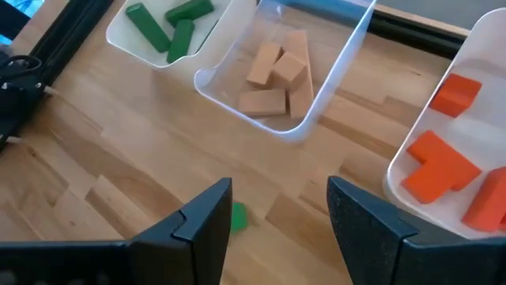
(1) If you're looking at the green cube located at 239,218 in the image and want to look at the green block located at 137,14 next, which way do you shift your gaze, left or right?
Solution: left
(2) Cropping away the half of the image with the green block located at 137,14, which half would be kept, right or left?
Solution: right
